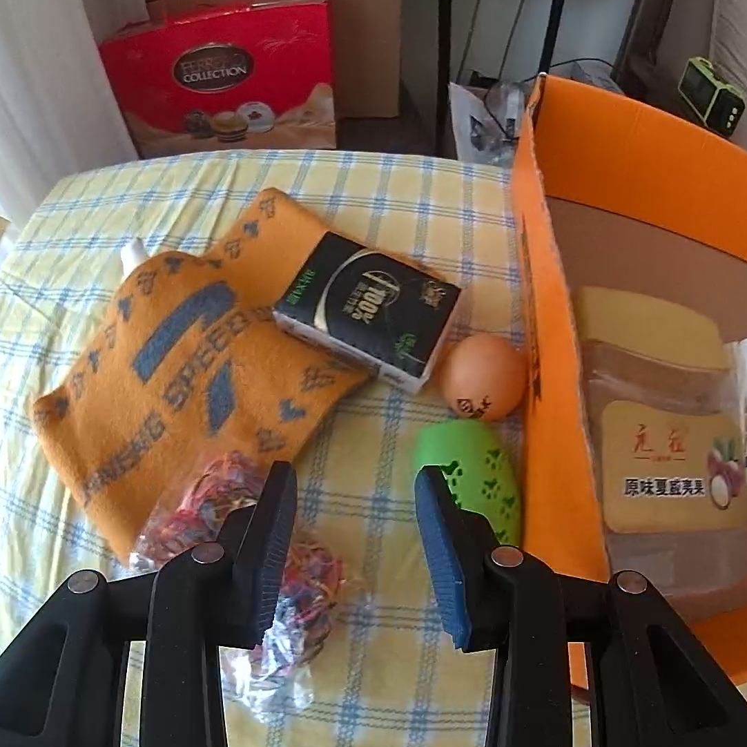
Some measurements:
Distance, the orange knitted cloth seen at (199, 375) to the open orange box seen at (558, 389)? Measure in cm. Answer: 14.3 cm
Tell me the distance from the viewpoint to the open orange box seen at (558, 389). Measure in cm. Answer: 11.8 cm
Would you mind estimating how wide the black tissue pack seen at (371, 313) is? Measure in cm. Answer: 7.0 cm
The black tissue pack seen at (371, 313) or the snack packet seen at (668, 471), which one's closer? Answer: the snack packet
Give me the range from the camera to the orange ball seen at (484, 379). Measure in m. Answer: 0.165 m
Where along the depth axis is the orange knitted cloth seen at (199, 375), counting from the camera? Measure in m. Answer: 0.178 m
